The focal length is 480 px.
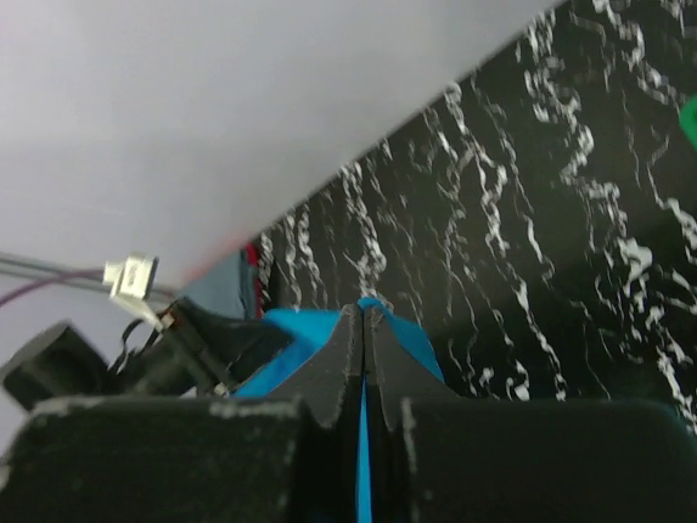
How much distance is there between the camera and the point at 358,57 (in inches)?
24.91

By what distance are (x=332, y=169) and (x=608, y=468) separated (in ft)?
2.681

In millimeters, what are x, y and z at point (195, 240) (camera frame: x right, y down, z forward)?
(-299, -42, 943)

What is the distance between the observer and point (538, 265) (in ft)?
1.775

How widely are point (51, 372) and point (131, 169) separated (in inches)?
16.93

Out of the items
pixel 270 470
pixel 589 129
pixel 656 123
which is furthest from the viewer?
pixel 589 129

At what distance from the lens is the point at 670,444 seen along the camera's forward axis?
0.032 metres

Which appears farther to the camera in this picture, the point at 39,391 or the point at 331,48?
the point at 331,48

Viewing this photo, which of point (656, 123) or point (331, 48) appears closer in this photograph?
point (656, 123)

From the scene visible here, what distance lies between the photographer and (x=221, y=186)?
81.6 cm

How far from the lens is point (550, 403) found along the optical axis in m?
0.034

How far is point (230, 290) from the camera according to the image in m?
0.906

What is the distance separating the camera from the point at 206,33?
1.856 ft

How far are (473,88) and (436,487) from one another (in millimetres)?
713

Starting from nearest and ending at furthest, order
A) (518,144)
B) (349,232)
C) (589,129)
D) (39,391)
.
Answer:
1. (39,391)
2. (589,129)
3. (518,144)
4. (349,232)

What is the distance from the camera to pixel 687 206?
447 millimetres

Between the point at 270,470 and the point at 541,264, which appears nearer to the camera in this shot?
the point at 270,470

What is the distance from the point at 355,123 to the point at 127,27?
1.088 feet

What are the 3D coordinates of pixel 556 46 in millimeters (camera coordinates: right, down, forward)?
(266, -275, 591)

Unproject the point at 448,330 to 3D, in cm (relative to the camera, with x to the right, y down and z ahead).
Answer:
(12.8, 8.8, 60.7)

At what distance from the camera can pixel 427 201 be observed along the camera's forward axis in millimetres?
681

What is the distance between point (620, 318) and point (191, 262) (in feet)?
2.671

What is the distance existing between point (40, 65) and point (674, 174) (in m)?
0.712
